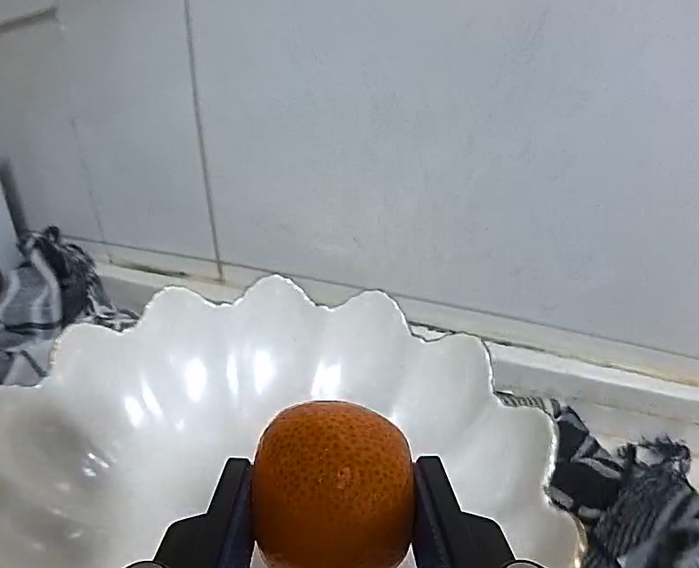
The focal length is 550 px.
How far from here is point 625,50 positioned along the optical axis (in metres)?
0.21

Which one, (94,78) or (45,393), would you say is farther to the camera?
(94,78)

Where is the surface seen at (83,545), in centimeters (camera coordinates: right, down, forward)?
(-13.4, 13.0, 23.1)

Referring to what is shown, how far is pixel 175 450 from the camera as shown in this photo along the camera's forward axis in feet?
0.94

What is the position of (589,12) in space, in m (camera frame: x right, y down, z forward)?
(0.108, -0.124, 0.209)

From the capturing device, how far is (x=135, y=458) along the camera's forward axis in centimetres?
27.8

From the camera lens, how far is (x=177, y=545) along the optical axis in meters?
0.08

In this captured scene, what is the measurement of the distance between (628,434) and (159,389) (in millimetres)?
282

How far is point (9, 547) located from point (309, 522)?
19.8 centimetres

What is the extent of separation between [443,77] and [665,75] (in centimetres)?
10.7

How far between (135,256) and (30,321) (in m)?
0.09

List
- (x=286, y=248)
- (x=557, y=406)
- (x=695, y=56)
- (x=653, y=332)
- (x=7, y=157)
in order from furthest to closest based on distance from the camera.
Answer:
(x=7, y=157)
(x=286, y=248)
(x=557, y=406)
(x=653, y=332)
(x=695, y=56)

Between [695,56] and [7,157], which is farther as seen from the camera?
[7,157]

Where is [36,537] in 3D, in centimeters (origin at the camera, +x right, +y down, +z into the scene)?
(-15.4, 12.2, 21.7)

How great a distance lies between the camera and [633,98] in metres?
0.22

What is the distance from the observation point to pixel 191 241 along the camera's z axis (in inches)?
14.30

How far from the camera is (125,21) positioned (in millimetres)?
286

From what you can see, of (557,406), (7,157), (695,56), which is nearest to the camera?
(695,56)

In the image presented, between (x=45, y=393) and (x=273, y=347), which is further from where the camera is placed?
(x=273, y=347)

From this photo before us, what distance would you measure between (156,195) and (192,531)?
0.30 metres

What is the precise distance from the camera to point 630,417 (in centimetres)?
29.5

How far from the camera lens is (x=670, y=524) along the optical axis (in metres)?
0.21

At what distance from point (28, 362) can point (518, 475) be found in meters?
0.33
